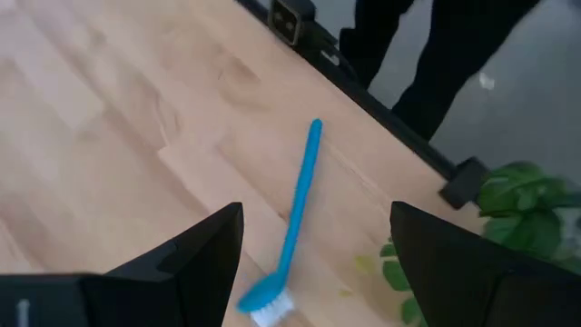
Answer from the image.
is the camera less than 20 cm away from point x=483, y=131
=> Nope
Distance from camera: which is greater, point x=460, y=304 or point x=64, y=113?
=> point x=64, y=113
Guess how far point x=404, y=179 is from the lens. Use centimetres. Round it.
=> 31
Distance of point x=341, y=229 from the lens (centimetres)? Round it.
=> 29
